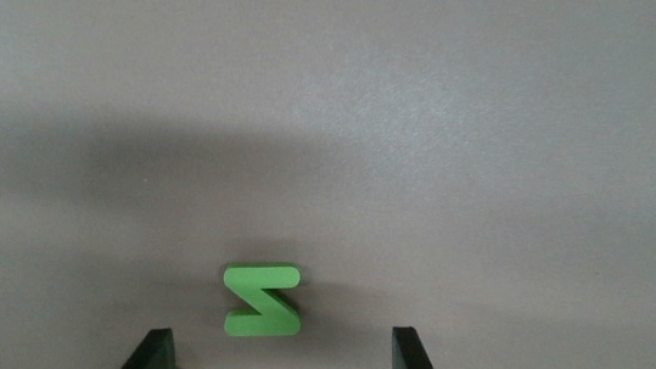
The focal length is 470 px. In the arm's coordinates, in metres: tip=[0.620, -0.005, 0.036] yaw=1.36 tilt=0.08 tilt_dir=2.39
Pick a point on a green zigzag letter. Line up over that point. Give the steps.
Green zigzag letter: pixel (262, 300)
Going straight down, the gripper lands at: (284, 311)
Offset right in the image: about -0.009 m
Offset up in the image: about 0.004 m
Image right, in the arm's axes = (cos(yaw), sin(yaw)) = (cos(1.36), sin(1.36)) = (0.209, 0.978)
Image up, in the arm's axes = (-sin(yaw), cos(yaw)) = (-0.978, 0.209)
Move = offset right * image right + offset up * image up = -0.009 * (0.209, 0.978) + 0.004 * (-0.978, 0.209) = (-0.006, -0.008) m
Target = tip + move = (0.620, -0.005) + (-0.006, -0.008) = (0.614, -0.013) m
Length of the move = sqrt((-0.006)^2 + (-0.008)^2) = 0.010 m
Lined up before the move (within 0.02 m)? 0.010 < 0.02, so yes
